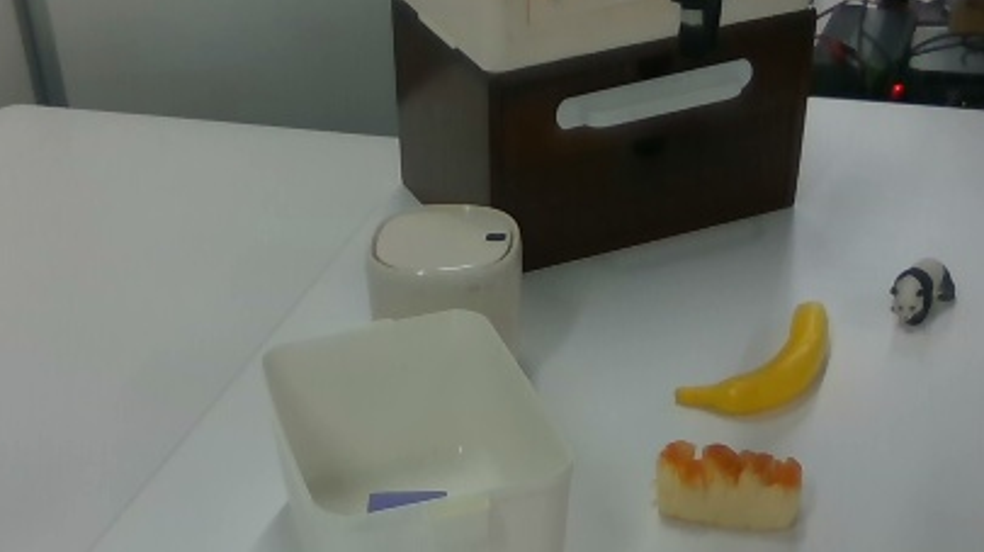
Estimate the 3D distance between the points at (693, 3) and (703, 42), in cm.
4.1
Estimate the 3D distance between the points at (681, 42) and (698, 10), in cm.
2.7
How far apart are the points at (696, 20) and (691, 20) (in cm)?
0.5
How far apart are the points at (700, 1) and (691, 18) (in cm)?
2.8
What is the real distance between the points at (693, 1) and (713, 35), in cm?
6.7
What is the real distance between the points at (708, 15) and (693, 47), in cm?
2.4
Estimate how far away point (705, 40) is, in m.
1.106
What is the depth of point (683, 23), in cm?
110.1
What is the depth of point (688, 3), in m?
1.076
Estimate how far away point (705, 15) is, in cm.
109.8
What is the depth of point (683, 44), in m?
1.108
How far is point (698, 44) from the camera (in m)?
1.104
